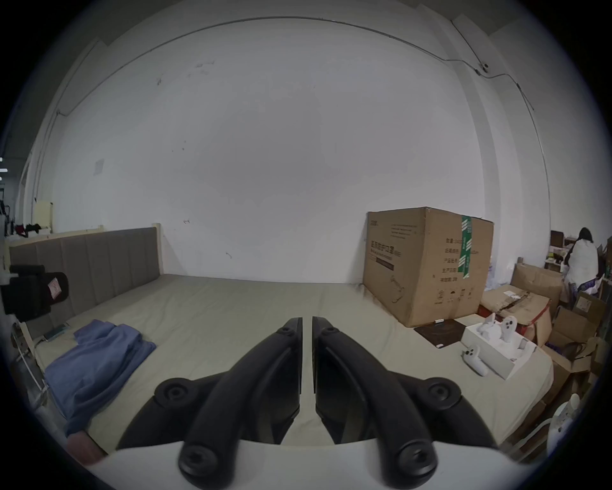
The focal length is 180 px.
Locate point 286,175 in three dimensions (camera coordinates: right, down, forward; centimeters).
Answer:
(-12.6, -44.2, 109.1)

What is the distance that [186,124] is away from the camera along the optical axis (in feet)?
3.200

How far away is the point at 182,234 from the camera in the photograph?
3.581ft

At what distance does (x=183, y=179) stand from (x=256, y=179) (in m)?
0.560

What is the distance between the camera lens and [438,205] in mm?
1176

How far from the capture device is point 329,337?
3.25 inches

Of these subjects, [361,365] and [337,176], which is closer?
[361,365]

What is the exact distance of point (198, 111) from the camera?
0.967 meters

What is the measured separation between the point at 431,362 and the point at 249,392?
0.625m

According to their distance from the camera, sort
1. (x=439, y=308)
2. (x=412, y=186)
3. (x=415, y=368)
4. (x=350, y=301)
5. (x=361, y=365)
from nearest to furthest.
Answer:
(x=361, y=365)
(x=415, y=368)
(x=439, y=308)
(x=350, y=301)
(x=412, y=186)

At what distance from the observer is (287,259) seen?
116.5cm

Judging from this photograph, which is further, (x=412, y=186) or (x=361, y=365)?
(x=412, y=186)

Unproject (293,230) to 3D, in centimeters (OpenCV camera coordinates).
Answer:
(-8.1, -9.6, 114.3)

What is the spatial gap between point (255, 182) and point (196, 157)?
497 millimetres

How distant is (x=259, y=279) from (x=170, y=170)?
1054 millimetres

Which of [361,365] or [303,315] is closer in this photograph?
[361,365]

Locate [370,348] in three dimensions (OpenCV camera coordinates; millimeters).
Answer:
(213, 339, 509)

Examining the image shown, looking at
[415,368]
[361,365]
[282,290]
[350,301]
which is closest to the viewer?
[361,365]

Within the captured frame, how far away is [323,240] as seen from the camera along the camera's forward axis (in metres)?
1.164

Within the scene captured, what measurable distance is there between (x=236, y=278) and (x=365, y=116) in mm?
1472

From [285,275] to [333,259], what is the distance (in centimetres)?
33.5

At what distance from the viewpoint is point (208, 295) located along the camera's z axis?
33.17 inches

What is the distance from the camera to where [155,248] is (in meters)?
1.005
